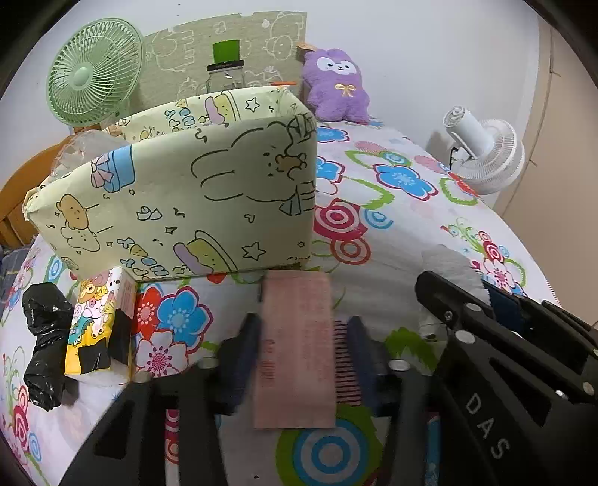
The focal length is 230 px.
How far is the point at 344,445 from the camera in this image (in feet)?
0.272

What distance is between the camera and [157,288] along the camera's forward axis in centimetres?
13.7

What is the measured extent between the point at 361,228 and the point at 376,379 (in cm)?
13.2

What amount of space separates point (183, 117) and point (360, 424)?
27.9cm

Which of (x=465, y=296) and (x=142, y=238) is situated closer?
(x=465, y=296)

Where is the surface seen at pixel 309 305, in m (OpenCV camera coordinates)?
(0.005, 0.025, 0.126)

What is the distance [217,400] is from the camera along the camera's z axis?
2.45 inches

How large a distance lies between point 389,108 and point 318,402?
0.713 metres

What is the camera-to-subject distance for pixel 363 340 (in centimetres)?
9.4

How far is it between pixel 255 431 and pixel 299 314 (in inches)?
2.65

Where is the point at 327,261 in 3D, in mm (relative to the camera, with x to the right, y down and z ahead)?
(18, 0, 157)

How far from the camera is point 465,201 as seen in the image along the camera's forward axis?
226 mm

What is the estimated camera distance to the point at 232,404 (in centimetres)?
6.4

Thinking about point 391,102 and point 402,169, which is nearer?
point 402,169

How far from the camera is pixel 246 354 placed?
87 mm

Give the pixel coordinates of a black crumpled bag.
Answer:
(45, 337)

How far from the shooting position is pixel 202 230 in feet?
0.366

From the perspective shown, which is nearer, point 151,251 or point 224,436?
point 224,436
